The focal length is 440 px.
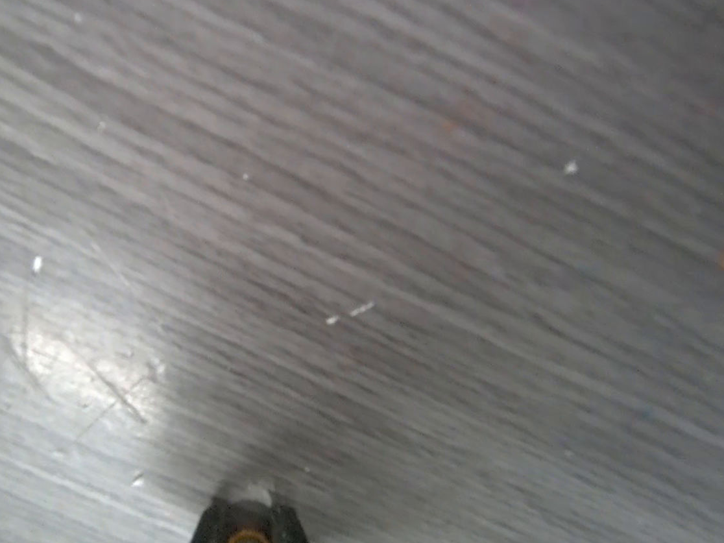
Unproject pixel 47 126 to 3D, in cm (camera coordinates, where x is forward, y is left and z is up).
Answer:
(6.3, 5.3, 2.3)

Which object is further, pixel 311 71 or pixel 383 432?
pixel 383 432

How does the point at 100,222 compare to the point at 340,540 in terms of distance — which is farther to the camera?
the point at 340,540

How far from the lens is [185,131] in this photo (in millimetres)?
68

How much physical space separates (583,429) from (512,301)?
0.100 ft

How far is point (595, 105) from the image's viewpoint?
8.1 centimetres

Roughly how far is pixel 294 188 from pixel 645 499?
0.094 metres

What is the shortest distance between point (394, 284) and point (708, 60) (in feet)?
0.182

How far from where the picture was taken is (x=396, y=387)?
0.089 meters

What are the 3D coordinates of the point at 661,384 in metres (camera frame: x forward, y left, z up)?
(0.099, -0.054, -0.020)

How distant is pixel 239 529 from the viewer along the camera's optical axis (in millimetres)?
90

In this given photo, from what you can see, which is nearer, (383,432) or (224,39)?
(224,39)

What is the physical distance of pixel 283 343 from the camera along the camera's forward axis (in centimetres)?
8.2

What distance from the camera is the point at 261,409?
8.5 cm

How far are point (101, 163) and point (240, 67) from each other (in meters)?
0.028

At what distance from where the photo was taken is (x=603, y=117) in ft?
0.269

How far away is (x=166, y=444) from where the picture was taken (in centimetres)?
8.3

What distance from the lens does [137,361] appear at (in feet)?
0.253

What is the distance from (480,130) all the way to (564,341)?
0.040 m

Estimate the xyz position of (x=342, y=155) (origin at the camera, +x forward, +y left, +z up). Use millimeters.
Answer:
(75, 4, 18)
